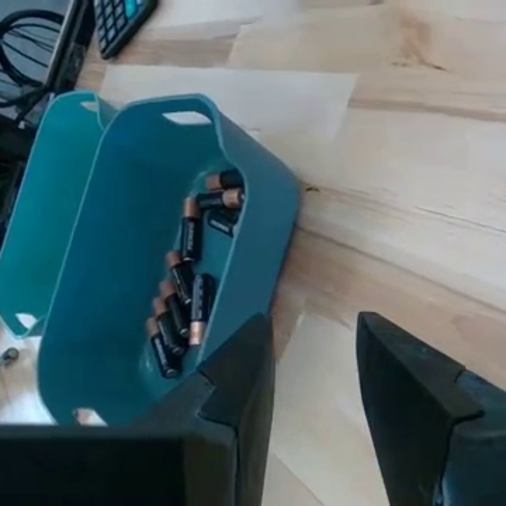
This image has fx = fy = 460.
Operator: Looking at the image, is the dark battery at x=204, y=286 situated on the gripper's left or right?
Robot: left
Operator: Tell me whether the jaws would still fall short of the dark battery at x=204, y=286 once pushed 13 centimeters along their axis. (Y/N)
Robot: Y
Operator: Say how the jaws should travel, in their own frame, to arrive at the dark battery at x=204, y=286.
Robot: left 5.4 centimeters, down 7.0 centimeters, forward 18.7 centimeters
